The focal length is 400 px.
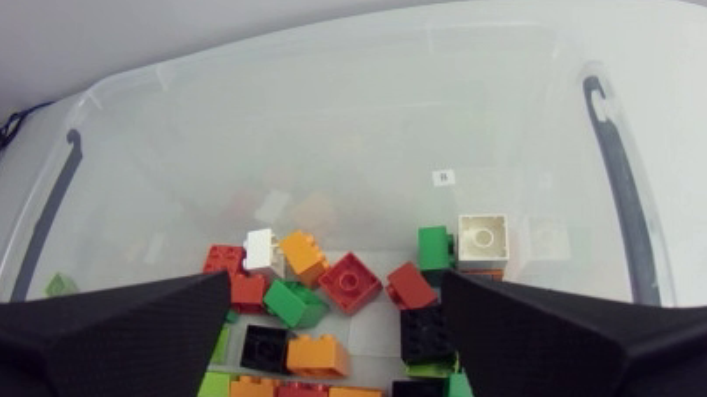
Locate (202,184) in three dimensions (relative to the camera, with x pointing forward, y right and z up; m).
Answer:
(0.269, -0.107, 0.009)

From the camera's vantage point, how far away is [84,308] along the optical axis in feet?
0.182

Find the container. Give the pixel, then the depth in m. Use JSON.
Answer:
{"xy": [620, 161], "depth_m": 0.118}

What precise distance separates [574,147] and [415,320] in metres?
0.137

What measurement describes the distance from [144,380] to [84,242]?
0.190 m

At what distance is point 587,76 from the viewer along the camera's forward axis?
0.134 metres

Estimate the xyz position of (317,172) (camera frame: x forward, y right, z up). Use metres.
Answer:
(0.240, -0.022, 0.016)

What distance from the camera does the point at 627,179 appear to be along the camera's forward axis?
11.4 centimetres

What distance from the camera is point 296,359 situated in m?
0.234

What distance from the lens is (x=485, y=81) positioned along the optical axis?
17.1 centimetres

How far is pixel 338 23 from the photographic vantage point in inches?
18.98

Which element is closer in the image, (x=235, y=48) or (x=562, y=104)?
(x=562, y=104)

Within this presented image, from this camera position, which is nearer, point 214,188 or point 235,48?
point 214,188

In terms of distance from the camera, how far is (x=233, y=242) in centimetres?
32.4

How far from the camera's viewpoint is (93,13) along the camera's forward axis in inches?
18.01

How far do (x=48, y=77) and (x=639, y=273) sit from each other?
83.0cm

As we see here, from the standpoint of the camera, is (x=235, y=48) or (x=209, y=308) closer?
(x=209, y=308)
